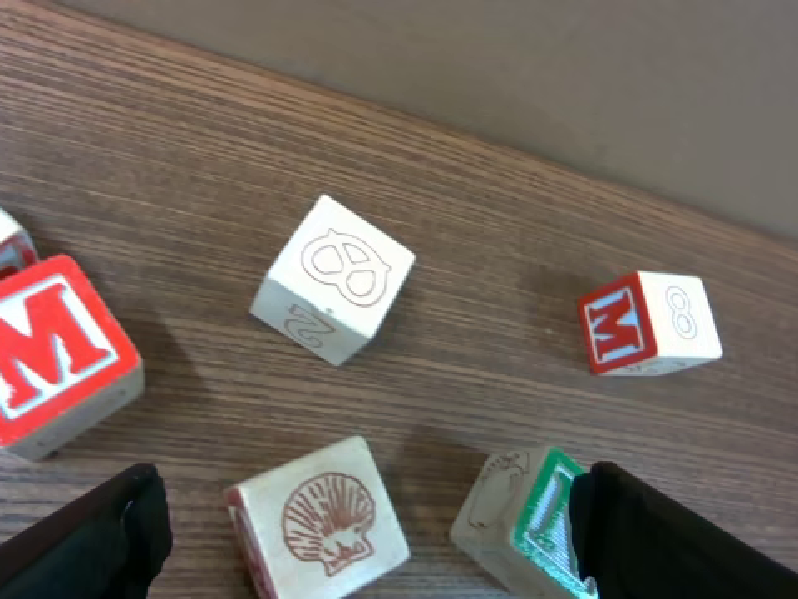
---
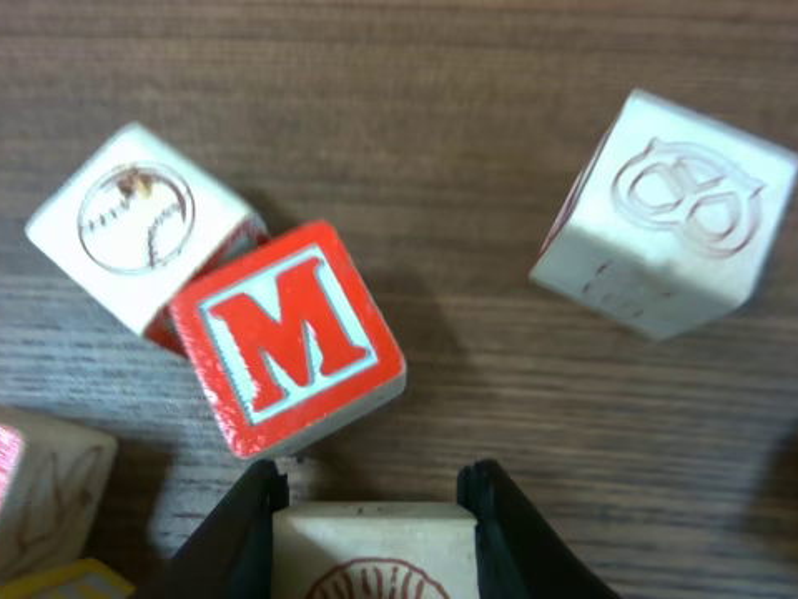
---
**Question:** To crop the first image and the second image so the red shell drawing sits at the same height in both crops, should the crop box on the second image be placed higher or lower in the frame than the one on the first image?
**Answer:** higher

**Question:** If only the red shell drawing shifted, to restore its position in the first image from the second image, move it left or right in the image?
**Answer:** left

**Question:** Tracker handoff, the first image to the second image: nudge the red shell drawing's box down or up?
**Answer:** up

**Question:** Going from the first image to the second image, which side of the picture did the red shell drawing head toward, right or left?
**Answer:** right

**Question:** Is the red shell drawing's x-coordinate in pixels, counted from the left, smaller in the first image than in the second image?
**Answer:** yes

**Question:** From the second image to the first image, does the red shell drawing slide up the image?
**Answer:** no

